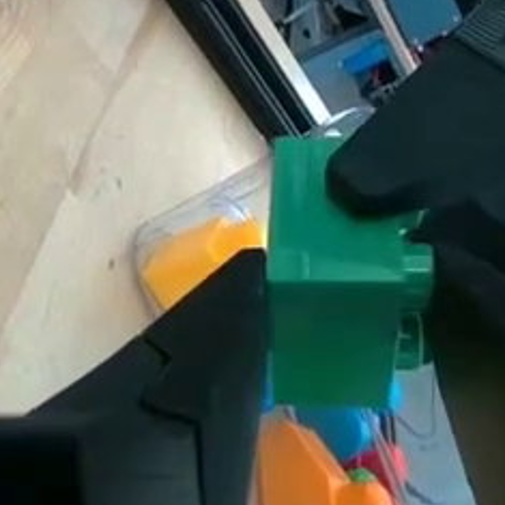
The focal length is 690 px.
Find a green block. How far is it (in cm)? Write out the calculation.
Location: (349, 276)
Edges: (267, 270), (430, 275)
Apparent span = √((430 − 267)² + (275 − 270)²) = 163 px
Real span ≈ 2.3 cm
Depth = focal length × real span / apparent span = 690 × 2.3 / 163 = 9.7 cm
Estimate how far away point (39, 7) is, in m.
0.34
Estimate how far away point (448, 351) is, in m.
0.09
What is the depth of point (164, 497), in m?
0.05
